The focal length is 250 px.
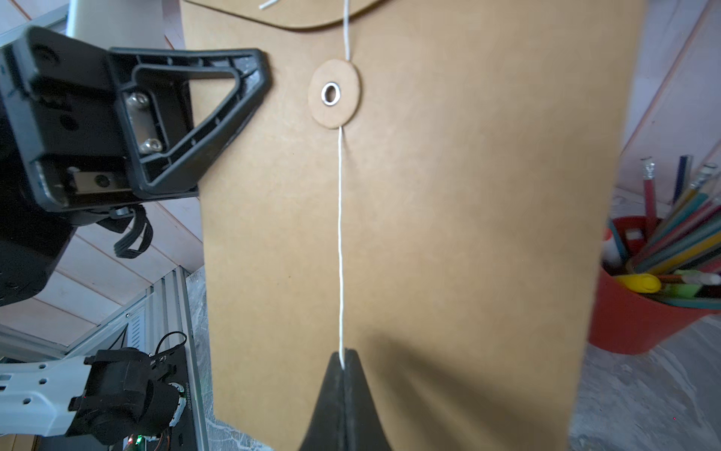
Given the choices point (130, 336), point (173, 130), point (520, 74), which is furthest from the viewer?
point (130, 336)

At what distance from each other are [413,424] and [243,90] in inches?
5.83

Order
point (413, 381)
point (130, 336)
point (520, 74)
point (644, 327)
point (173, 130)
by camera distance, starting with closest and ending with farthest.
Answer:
point (520, 74), point (413, 381), point (173, 130), point (644, 327), point (130, 336)

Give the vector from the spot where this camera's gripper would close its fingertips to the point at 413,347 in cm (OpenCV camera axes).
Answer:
(2.5, -0.6, 0.1)

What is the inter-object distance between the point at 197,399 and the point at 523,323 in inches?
19.54

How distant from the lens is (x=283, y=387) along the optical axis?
0.135m

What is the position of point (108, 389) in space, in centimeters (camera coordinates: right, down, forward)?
(-27.5, 18.2, 29.2)

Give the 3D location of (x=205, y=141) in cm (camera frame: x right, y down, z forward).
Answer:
(-6.3, -3.4, 11.4)

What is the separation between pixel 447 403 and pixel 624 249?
12.35 inches

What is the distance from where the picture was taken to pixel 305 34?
0.098 meters

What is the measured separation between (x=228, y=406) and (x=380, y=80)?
189 millimetres

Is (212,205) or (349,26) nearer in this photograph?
(349,26)

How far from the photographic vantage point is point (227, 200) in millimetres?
129

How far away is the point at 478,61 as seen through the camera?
75 mm

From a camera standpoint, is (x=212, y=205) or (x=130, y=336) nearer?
(x=212, y=205)

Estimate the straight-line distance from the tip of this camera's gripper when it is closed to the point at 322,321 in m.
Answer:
0.025

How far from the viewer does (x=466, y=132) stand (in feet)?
0.260

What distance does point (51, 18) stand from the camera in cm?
34.3

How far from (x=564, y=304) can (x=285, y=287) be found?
0.107 metres

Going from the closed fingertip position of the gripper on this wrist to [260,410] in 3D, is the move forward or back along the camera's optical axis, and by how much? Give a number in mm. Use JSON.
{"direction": "forward", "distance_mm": 50}

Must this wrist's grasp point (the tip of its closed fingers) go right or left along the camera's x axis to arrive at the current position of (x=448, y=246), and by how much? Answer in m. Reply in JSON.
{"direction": "right", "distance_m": 0.035}

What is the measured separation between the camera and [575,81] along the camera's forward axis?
0.067 meters

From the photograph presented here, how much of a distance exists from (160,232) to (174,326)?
202 mm

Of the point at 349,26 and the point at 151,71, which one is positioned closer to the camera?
the point at 349,26

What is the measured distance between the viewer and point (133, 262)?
577 mm

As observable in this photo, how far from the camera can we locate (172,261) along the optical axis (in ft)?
2.037

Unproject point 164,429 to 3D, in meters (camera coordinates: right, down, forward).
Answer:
(-0.253, 0.270, 0.352)
